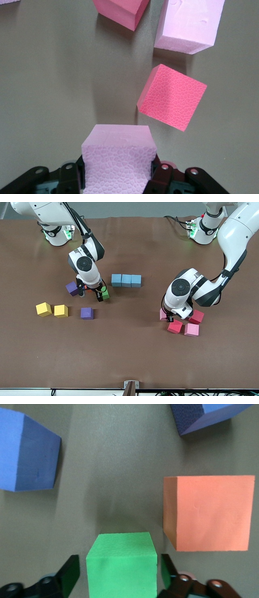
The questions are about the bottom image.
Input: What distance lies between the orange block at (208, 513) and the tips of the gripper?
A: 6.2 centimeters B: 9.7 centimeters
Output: B
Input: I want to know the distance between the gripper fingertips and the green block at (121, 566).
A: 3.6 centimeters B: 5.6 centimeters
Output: A
